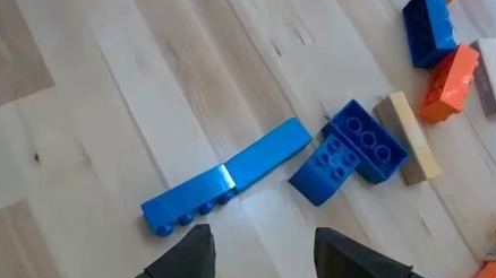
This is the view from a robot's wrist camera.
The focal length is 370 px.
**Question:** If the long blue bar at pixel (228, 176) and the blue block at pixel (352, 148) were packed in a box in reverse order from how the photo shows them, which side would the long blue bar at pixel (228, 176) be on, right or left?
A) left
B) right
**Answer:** B) right

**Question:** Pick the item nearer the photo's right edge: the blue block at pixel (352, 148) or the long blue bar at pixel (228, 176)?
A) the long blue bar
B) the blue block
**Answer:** B) the blue block

